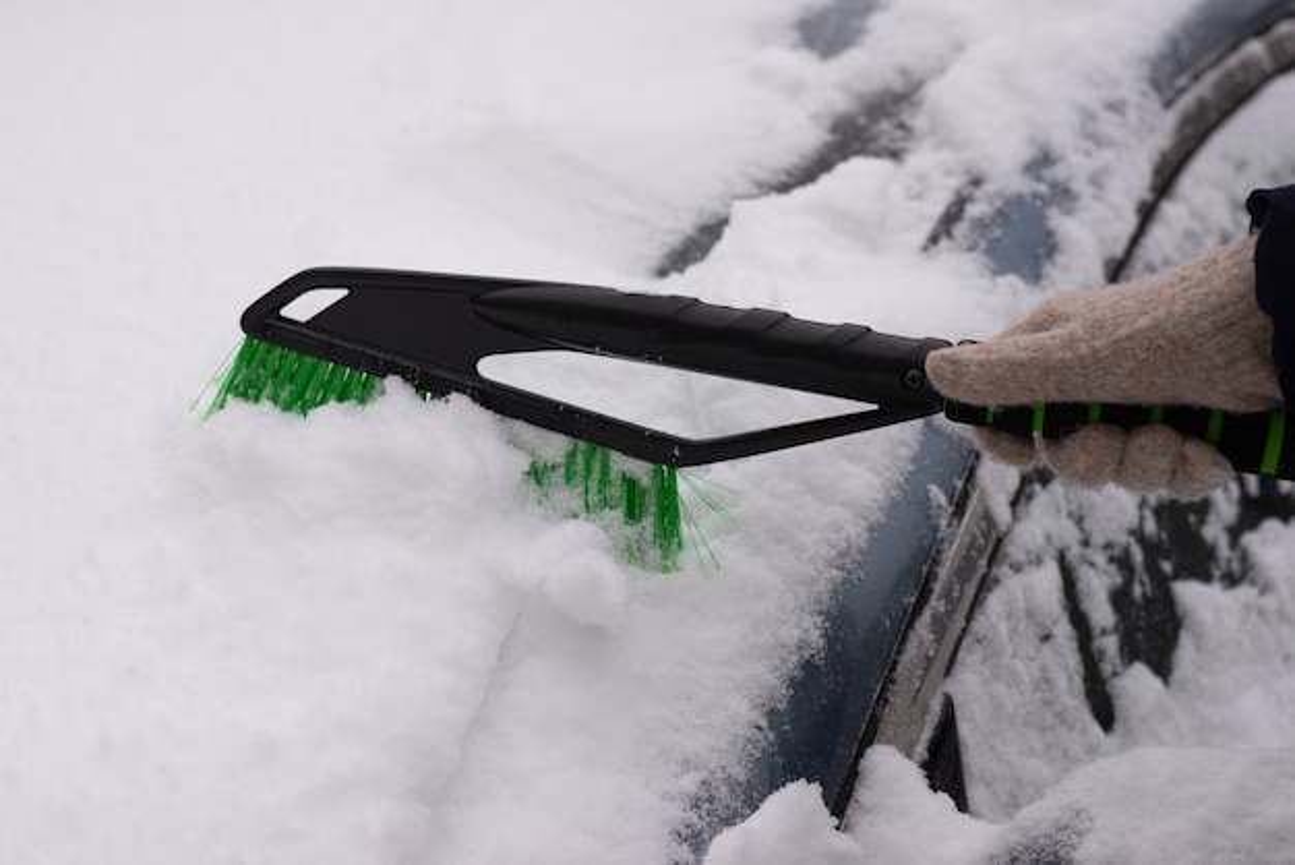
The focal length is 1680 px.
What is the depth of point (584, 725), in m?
0.602
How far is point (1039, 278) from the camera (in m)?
0.794
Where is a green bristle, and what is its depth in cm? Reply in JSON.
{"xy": [571, 474], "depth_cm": 66.5}
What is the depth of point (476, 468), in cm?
65.2
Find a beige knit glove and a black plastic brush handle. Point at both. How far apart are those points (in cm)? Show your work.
Beige knit glove: pixel (1130, 367), depth ≈ 54.4 cm
Black plastic brush handle: pixel (596, 323), depth ≈ 64.8 cm
Difference in the image plane ≈ 17.7 cm
Depth difference = 64.8 − 54.4 = 10.4 cm
Straight-line distance = √(difference in the image plane² + depth difference²) = √(17.7² + 10.4²) = 20.5 cm
